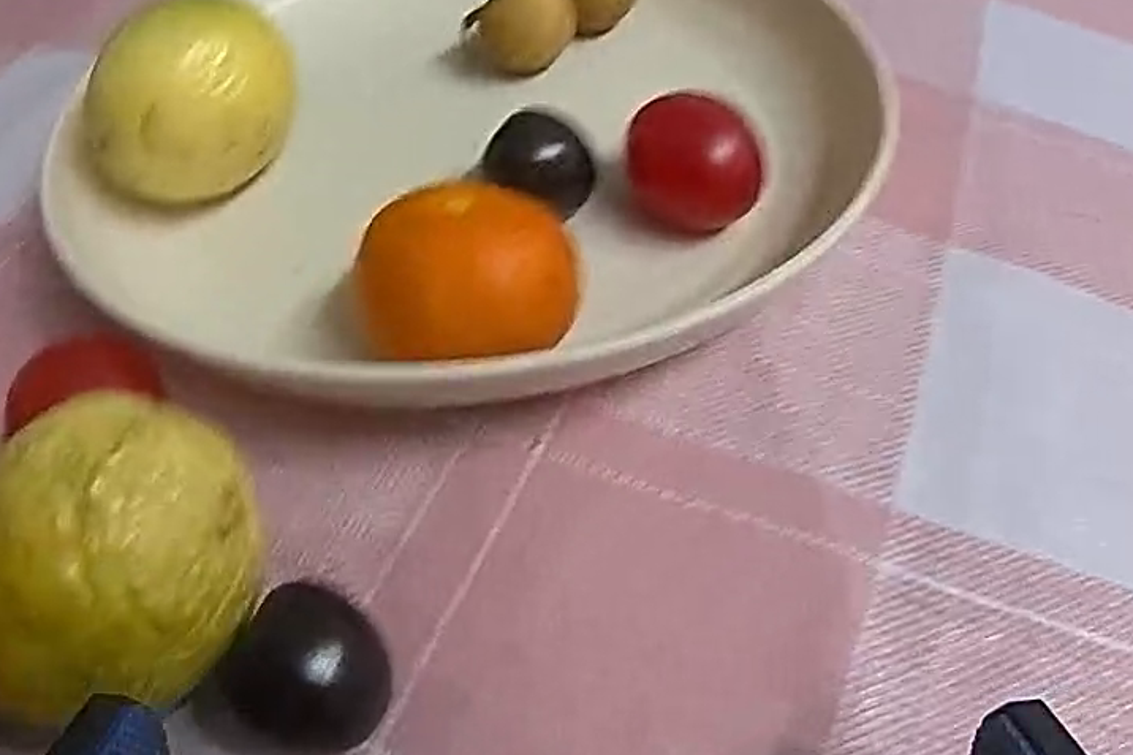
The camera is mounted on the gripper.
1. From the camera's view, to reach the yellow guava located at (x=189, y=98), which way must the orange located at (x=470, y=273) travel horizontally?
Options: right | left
left
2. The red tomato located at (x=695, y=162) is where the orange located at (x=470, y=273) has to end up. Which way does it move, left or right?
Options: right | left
right
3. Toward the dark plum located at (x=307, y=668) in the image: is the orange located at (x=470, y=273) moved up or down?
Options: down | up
down
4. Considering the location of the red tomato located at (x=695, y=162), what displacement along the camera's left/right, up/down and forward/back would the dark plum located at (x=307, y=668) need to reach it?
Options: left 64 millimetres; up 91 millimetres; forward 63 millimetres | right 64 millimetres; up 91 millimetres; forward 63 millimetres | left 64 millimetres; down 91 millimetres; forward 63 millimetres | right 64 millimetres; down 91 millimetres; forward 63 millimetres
right 64 millimetres; up 91 millimetres; forward 63 millimetres
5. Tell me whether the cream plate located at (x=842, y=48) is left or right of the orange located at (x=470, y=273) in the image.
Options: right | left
right
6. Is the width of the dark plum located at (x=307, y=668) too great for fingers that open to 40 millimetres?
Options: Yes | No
No
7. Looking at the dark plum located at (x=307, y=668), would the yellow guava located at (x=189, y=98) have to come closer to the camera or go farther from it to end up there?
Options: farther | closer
closer
